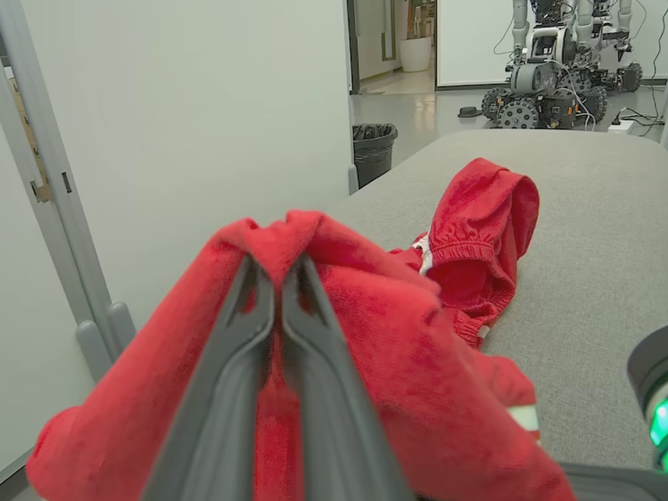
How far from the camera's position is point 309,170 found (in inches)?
50.20

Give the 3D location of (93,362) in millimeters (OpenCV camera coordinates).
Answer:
(-440, 208, 753)

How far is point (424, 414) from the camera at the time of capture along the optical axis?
85mm

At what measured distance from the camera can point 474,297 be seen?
46.4cm

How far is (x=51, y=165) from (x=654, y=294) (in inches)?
32.29

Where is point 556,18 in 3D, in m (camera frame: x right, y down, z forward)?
(1.169, -1.232, 2.447)

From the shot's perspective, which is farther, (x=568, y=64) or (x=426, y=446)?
(x=568, y=64)

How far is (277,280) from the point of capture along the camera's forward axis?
84 mm

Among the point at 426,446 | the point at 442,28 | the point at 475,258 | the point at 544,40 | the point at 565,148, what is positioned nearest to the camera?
the point at 426,446

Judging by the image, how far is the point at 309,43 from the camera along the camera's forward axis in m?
1.177

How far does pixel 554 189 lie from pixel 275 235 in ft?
2.605

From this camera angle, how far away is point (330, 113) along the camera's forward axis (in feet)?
4.332

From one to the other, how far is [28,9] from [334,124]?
2.958ft

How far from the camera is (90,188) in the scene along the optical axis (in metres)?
0.700

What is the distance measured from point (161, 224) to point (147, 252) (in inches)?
2.54

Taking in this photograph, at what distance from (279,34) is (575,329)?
0.927m

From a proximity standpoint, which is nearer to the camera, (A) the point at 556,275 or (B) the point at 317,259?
(B) the point at 317,259

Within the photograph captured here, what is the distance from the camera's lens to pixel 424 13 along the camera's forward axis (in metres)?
4.222

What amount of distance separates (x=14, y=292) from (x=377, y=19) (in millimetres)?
4458

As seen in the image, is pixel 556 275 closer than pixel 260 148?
Yes

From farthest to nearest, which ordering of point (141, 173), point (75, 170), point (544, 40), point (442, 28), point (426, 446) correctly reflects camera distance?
point (442, 28) > point (544, 40) > point (141, 173) > point (75, 170) > point (426, 446)

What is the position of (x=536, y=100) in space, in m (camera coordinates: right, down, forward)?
(1.077, -0.809, 2.504)

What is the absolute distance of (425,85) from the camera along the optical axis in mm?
4362
